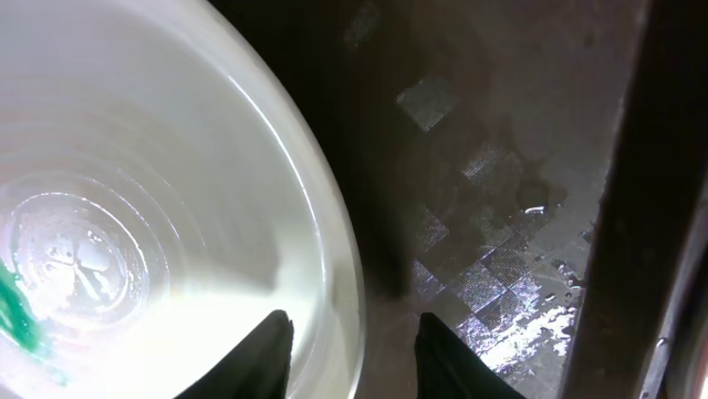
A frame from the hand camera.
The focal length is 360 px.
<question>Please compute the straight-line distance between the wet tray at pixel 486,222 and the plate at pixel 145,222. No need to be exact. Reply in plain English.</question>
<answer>The direct distance between the wet tray at pixel 486,222 and the plate at pixel 145,222 works out to 10 centimeters.</answer>
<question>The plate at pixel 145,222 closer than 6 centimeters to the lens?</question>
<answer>no</answer>
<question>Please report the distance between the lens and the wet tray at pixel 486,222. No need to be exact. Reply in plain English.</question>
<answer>Judging by eye, the wet tray at pixel 486,222 is 10 centimeters from the camera.</answer>
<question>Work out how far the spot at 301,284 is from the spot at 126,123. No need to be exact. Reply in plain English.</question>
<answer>The real-world distance between the spot at 301,284 and the spot at 126,123 is approximately 7 centimeters.</answer>
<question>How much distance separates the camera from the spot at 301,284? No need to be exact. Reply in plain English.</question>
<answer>The spot at 301,284 has a depth from the camera of 11 centimeters.</answer>
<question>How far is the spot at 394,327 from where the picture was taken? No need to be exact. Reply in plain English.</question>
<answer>Along the camera's viewing axis, the spot at 394,327 is 11 centimeters out.</answer>
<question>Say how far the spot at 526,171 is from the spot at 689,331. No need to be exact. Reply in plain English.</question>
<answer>The spot at 526,171 and the spot at 689,331 are 5 centimeters apart.</answer>
